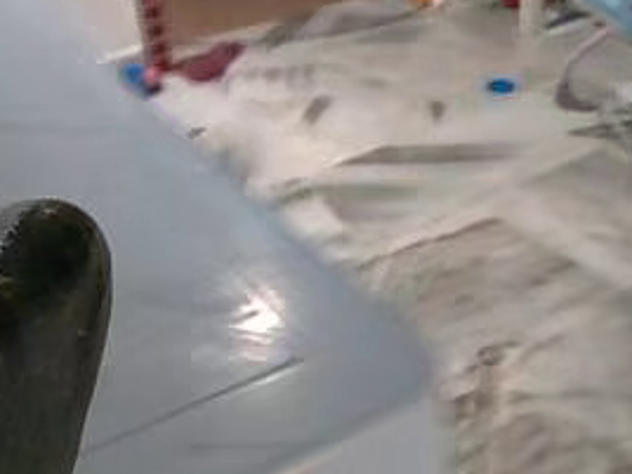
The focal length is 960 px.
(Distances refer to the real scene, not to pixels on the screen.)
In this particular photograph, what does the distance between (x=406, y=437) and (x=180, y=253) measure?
12.2 cm

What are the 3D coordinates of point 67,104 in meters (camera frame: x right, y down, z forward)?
(-0.130, -0.069, 0.500)

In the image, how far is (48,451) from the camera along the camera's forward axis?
8.2 centimetres

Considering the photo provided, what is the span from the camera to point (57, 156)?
0.445 m

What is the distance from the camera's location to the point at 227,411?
0.285m

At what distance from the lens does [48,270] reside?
86mm

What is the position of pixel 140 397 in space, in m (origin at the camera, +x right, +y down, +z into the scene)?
(-0.053, 0.048, 0.295)

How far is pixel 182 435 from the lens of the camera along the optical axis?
0.279 metres

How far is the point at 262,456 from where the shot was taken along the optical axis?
0.267 metres

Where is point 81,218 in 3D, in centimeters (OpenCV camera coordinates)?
(-2.4, -0.2, 10.0)

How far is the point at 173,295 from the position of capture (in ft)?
1.116

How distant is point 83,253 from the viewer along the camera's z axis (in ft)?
0.305

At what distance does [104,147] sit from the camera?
44.8 centimetres
